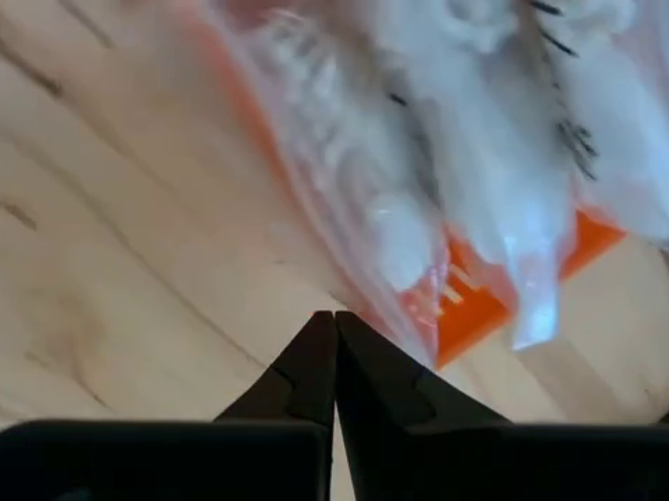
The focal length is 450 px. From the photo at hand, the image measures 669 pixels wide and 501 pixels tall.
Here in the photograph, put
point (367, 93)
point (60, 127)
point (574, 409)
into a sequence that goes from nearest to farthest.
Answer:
1. point (60, 127)
2. point (367, 93)
3. point (574, 409)

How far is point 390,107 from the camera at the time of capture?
151mm

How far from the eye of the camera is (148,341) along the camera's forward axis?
159 millimetres

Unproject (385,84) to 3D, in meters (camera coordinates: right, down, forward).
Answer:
(0.016, -0.054, 0.148)

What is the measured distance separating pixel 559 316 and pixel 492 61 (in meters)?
0.13

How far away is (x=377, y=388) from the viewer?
0.07 m

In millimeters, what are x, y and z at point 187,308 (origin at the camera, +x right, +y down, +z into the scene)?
(-54, 21, 160)

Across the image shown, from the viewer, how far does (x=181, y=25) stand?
130 mm

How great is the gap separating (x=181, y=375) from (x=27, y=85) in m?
0.11

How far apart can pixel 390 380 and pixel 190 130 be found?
4.18 inches

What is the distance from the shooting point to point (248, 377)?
179mm

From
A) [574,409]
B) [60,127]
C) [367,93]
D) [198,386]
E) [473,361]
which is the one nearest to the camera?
[60,127]

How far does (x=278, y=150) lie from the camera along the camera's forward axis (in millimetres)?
153

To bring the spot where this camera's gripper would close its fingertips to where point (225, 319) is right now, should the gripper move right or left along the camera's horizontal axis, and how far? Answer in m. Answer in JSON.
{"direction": "left", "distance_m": 0.041}

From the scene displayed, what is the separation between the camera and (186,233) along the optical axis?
15.1cm

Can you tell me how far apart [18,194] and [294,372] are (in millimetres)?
112

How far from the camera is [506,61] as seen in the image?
6.28 inches

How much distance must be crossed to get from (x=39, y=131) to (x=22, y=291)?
0.05m

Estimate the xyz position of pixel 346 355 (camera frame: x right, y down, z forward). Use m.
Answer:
(0.002, 0.019, 0.084)

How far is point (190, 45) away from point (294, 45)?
0.106 ft

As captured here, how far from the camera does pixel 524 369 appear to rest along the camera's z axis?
0.769ft

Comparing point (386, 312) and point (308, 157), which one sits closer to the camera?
point (308, 157)

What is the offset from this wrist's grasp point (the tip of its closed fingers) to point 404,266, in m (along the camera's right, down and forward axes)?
(0.026, -0.013, 0.062)

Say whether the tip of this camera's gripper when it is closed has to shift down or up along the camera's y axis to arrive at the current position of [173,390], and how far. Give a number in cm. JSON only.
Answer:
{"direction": "down", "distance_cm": 3.5}

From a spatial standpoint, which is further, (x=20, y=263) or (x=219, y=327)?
(x=219, y=327)

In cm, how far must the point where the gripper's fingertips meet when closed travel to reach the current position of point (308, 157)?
6.8

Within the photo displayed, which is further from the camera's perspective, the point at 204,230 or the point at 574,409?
the point at 574,409
